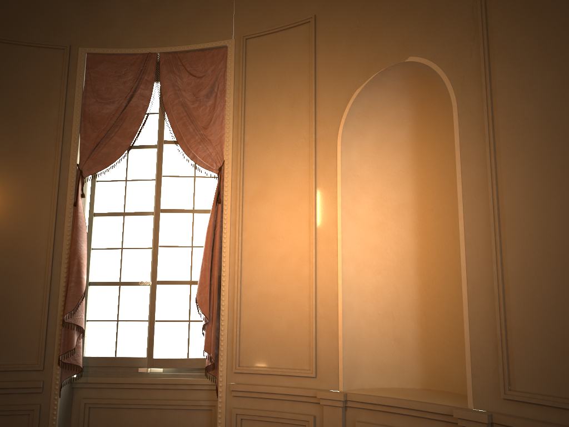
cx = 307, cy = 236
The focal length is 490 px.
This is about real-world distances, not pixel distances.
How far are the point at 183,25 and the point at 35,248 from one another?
232 centimetres

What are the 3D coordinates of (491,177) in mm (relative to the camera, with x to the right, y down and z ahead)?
(1043, -335, 2789)

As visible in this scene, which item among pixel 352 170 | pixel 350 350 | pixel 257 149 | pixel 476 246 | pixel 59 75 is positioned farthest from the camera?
pixel 59 75

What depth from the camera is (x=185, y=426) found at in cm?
407

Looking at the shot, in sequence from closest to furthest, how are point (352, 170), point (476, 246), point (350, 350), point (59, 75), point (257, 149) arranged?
1. point (476, 246)
2. point (350, 350)
3. point (352, 170)
4. point (257, 149)
5. point (59, 75)

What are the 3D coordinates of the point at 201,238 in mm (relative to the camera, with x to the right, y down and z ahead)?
(-915, 22, 4262)

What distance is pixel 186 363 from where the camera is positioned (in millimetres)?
4070

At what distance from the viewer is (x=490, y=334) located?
2.72 metres

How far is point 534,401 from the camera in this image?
8.06ft

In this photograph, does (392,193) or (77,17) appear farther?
(77,17)

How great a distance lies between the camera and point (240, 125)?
409 centimetres

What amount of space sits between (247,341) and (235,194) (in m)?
1.18

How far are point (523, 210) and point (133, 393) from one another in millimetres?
3369

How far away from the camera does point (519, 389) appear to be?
2.55 m

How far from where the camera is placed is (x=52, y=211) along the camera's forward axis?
4.15 meters

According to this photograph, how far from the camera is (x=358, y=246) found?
3.66 meters

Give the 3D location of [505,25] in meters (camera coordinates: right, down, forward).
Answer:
(1.14, -1.20, 2.82)

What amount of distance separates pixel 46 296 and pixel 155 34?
2.47m

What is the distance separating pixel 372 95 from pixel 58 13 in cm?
298

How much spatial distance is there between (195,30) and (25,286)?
2.62 m

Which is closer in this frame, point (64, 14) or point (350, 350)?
point (350, 350)

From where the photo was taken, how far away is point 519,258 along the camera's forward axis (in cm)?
262
